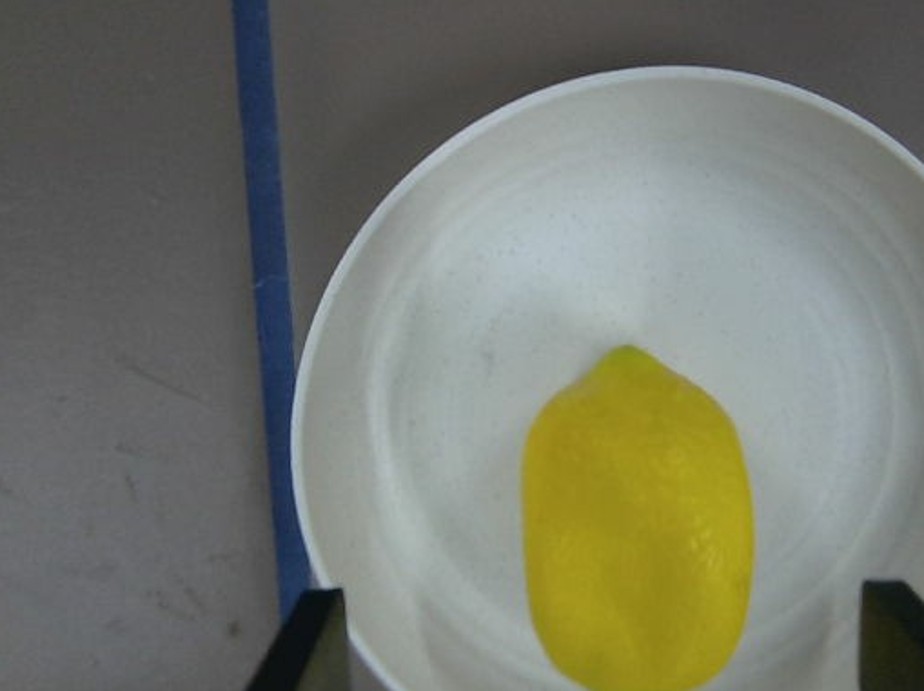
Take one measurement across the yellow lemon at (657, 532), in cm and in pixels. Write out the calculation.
Real size: about 5.8 cm
Edges: (525, 532), (752, 532)
Size in the image = 752 - 525 = 227 px
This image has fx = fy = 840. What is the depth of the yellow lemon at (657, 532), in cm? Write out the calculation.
Depth = focal length * real size / size in the image = 840 * 5.8 / 227 = 21.5 cm
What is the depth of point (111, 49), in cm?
23.0
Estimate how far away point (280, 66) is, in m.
0.232
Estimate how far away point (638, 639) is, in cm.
20.2
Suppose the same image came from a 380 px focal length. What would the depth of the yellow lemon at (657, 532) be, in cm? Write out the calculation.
Depth = focal length * real size / size in the image = 380 * 5.8 / 227 = 9.7 cm
